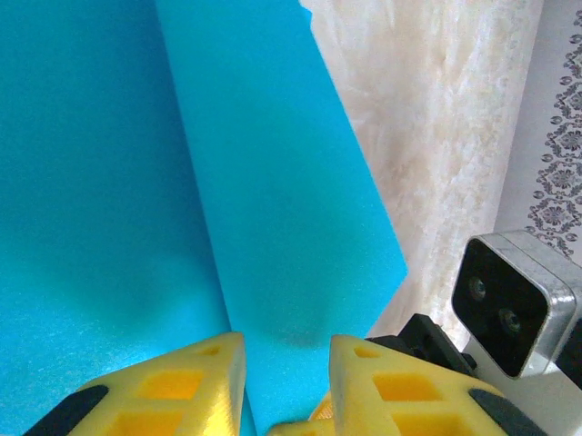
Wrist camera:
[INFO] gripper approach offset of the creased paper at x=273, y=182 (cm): 2.4
